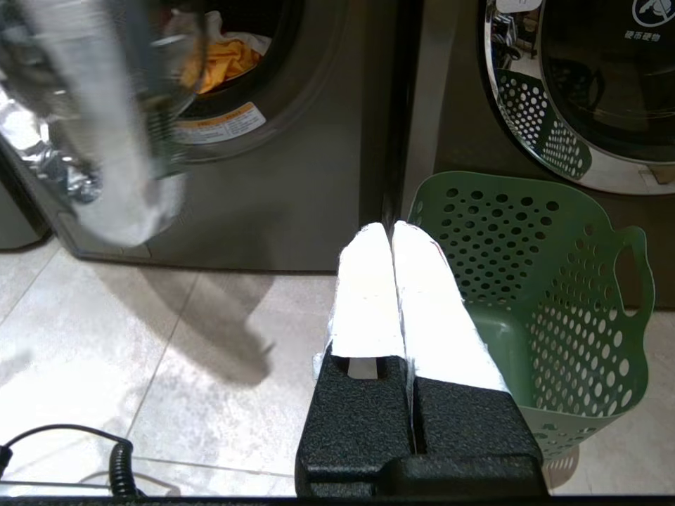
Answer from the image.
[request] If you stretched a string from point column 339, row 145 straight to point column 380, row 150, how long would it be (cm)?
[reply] About 7 centimeters.
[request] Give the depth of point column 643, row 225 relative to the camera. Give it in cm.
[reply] About 71 centimeters.
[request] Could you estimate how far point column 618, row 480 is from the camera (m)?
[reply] About 0.66 meters.
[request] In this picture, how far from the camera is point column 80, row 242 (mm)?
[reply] About 931 millimeters.
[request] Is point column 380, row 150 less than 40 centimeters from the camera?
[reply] Nope.
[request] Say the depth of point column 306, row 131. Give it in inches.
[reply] About 28 inches.
